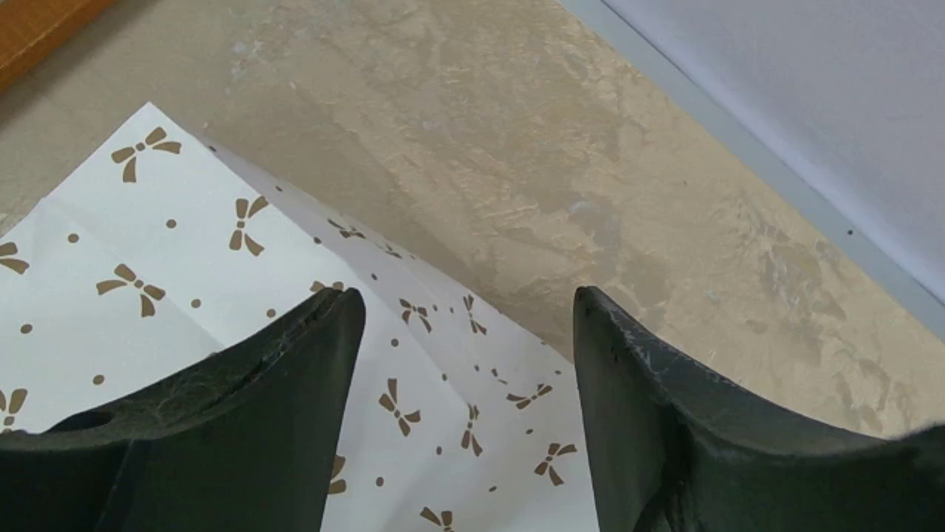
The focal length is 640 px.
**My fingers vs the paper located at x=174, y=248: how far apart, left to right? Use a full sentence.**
With respect to the gripper tips, the lateral displacement of the paper is 0.085 m left.

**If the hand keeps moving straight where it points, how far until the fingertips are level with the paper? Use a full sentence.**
In the gripper's forward direction, the gap from the tips to the paper measures 0.029 m.

